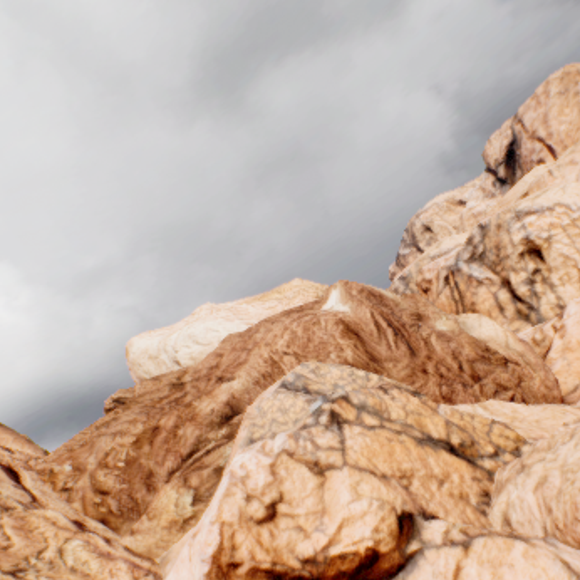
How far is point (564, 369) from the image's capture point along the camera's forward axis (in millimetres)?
29569

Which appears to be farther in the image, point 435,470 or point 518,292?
point 518,292

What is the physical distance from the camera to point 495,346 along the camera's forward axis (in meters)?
27.2

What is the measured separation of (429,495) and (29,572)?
951cm

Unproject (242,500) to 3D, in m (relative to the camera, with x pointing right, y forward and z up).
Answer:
(-1.01, 11.86, -4.76)

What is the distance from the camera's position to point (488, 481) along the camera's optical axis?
14.0m

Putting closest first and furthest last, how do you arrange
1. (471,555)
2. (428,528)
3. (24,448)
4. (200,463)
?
(471,555) → (428,528) → (200,463) → (24,448)

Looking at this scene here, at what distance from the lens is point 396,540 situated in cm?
1120

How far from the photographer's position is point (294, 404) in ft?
50.2

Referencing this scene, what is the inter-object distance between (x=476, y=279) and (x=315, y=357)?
32287 mm

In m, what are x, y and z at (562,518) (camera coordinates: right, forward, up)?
(6.10, 10.76, -5.13)

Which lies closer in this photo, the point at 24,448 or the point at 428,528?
the point at 428,528

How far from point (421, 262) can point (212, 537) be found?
56.1 m

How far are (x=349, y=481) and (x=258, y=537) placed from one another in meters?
2.44

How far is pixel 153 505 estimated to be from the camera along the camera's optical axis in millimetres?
16226

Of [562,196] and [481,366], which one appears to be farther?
[562,196]

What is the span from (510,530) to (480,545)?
76.5 inches

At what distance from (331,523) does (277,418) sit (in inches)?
164

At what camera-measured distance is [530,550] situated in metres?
10.2

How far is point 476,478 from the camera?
13918 millimetres

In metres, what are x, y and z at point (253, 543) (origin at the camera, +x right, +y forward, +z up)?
(-0.72, 11.14, -5.45)

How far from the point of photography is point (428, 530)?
11554 mm

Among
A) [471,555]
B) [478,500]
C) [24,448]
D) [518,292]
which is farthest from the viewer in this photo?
[518,292]
